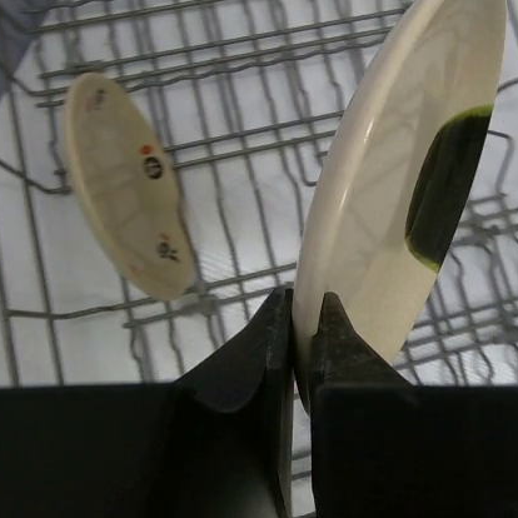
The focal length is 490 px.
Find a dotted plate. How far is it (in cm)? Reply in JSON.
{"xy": [125, 192], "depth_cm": 33.6}
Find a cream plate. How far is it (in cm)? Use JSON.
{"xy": [401, 179], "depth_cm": 18.3}
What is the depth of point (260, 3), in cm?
43.0
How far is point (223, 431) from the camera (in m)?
0.049
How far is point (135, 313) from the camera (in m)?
0.370
